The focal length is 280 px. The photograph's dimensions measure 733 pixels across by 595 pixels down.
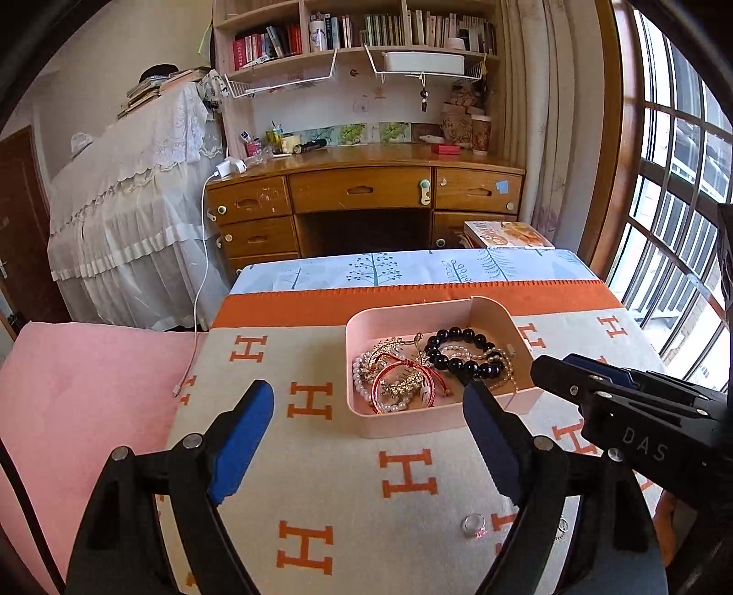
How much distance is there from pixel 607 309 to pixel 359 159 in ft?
2.785

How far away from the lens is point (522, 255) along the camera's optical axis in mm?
462

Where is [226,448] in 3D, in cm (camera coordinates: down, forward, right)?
(4.2, 7.0, -4.2)

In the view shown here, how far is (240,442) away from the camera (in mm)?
80

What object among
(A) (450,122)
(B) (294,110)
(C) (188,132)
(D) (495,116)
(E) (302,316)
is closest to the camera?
(E) (302,316)

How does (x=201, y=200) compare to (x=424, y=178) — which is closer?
(x=424, y=178)

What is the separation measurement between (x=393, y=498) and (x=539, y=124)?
105.9 centimetres

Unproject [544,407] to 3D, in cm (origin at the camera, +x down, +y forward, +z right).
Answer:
(10.1, 23.7, 18.7)

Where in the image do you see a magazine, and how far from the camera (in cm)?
[504, 231], 75.1 cm

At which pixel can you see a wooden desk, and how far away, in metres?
(366, 201), 0.923 metres

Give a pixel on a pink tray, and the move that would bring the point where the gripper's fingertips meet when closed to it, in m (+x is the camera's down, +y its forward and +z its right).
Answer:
[403,423], offset (0.058, 0.088, 0.032)

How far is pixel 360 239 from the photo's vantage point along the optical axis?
1.283 m

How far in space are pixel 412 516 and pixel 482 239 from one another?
70.0cm

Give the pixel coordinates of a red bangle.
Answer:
[403, 382]

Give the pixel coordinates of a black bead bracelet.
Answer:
[453,350]

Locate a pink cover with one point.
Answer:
[82, 384]

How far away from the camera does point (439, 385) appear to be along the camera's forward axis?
27.1 cm

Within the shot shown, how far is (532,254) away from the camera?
464 mm

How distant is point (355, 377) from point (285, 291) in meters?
0.199

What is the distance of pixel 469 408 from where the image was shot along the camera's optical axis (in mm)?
104

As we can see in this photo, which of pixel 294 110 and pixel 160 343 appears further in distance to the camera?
pixel 294 110

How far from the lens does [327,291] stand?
408 mm

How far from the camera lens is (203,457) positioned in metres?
0.065
